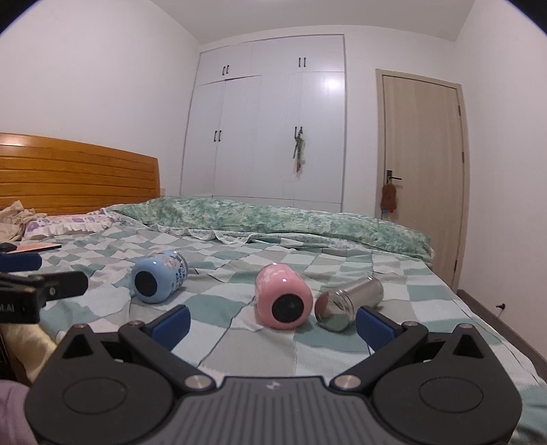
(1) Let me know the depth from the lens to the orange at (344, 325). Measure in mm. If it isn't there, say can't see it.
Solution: can't see it
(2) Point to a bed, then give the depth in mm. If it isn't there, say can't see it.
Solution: (342, 342), 315mm
